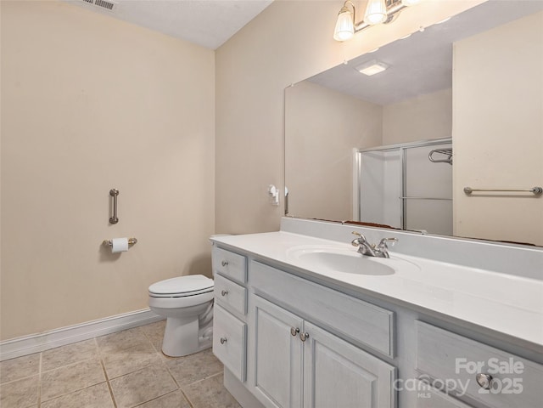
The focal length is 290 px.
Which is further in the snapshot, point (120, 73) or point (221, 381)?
point (120, 73)

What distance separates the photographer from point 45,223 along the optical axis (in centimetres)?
205

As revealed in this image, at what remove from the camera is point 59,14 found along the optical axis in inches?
81.6

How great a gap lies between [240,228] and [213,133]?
99 cm

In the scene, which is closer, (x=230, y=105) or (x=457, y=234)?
(x=457, y=234)

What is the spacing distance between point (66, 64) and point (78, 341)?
79.9 inches

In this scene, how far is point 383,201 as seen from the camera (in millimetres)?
1435

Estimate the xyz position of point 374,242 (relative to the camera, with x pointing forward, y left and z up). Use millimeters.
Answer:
(1438, -507, -190)

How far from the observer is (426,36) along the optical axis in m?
1.24

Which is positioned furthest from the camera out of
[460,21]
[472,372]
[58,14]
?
[58,14]

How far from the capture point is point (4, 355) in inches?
75.8

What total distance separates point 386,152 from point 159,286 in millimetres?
1647

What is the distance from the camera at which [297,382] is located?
3.53ft

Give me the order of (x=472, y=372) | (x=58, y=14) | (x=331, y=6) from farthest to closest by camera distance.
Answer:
(x=58, y=14)
(x=331, y=6)
(x=472, y=372)

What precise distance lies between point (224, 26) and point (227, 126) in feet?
2.56

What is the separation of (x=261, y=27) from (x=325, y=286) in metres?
2.01

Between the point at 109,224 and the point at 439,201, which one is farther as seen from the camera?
the point at 109,224

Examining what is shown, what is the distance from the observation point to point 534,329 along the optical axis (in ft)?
1.83

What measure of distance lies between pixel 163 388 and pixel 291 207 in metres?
1.29

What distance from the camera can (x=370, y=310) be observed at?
2.70 ft

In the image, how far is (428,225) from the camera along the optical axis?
1.25 meters

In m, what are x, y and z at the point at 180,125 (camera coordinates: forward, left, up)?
(2.62, 0.82, 0.70)

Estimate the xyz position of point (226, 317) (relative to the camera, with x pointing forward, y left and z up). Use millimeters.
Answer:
(1500, 228, -581)
